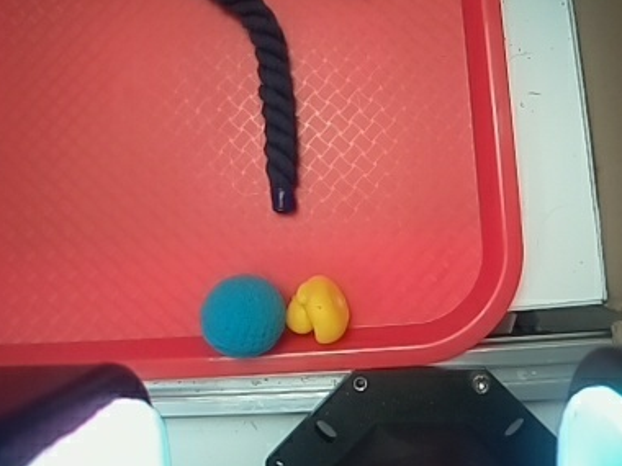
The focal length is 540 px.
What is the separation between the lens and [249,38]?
0.32 m

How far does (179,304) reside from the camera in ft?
1.04

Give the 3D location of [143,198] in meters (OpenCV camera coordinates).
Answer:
(-0.099, -0.020, 0.323)

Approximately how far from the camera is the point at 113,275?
1.061 ft

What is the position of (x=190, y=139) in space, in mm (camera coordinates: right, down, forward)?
(-71, -55, 321)

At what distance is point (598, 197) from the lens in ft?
0.97

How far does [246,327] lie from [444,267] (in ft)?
0.38

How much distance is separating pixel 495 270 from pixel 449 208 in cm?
4.3

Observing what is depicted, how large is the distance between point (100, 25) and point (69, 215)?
0.387 feet

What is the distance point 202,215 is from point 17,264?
0.387ft

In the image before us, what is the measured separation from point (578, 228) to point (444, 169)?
85 mm

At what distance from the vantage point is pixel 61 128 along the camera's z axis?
329mm

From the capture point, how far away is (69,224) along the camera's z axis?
327mm

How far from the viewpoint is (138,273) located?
32.2 cm

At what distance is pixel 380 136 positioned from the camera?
310 mm

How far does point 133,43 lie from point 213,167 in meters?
0.09

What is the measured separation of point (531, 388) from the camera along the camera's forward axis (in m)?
0.29

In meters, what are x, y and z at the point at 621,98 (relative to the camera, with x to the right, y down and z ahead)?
(0.156, -0.067, 0.256)
